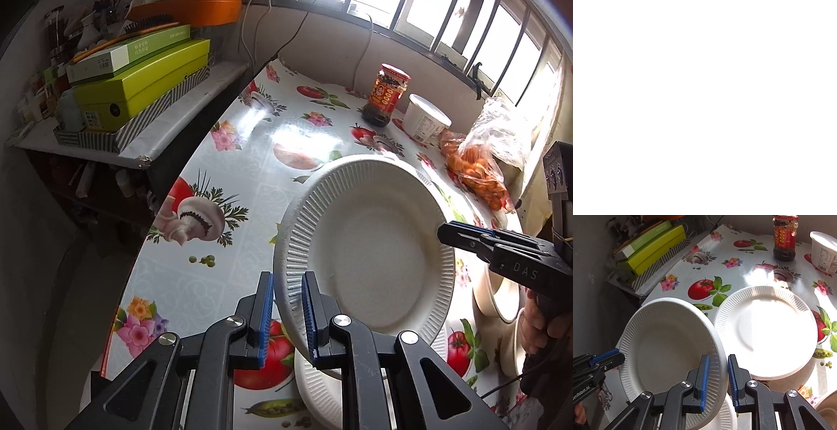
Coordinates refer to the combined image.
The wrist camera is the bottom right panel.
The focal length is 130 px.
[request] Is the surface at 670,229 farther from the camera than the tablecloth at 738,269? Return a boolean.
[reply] True
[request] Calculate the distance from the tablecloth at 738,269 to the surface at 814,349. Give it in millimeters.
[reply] About 256 millimeters apart.
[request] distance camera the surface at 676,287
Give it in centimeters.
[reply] 34.0 centimeters or so.
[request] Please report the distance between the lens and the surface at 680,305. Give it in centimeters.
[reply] The surface at 680,305 sits about 15.2 centimeters away.
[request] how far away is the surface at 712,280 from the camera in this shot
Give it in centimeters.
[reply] Depth: 31.0 centimeters.
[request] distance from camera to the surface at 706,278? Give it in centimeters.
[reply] 32.2 centimeters.
